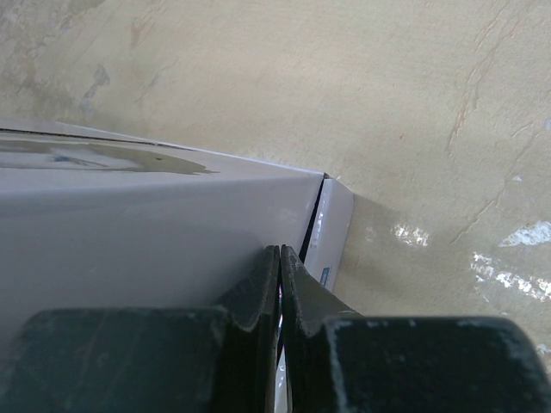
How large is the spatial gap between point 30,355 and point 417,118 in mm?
241

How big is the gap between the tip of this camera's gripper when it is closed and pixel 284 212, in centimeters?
1.9

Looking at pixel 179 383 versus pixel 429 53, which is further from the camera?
pixel 429 53

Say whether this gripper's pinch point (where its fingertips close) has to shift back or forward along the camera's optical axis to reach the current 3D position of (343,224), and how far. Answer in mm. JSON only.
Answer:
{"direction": "forward", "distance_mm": 75}

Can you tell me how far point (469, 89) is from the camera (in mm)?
217

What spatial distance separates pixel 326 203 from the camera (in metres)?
0.186

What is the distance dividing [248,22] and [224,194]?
243 mm

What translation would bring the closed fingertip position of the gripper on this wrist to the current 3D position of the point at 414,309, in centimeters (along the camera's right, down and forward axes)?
(8.6, 4.5, 6.7)

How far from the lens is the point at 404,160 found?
0.229 meters

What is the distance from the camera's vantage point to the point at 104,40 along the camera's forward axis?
0.378 m

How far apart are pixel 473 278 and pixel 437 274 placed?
0.067ft

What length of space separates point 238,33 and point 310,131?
12.2cm

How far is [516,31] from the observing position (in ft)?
0.689

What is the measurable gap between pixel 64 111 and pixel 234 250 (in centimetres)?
38.3

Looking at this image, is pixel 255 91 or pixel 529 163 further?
pixel 255 91

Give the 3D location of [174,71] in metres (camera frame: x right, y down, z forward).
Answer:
(-0.105, -0.136, 0.327)

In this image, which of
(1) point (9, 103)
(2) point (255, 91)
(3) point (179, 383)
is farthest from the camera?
(1) point (9, 103)

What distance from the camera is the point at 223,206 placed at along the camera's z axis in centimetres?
11.5

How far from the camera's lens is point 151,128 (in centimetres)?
33.1

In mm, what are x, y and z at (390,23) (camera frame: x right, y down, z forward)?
(79, -137, 244)

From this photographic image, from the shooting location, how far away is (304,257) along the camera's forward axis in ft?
0.610

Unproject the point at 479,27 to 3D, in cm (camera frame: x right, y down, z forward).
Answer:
(12.9, -12.1, 21.9)

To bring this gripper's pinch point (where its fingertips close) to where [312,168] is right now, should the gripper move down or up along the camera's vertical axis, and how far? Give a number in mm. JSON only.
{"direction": "up", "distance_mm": 51}

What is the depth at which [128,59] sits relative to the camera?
0.357 m

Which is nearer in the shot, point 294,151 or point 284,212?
point 284,212

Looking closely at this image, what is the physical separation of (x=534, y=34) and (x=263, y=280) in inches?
9.11

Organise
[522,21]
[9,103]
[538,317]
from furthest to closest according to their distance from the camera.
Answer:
[9,103]
[522,21]
[538,317]
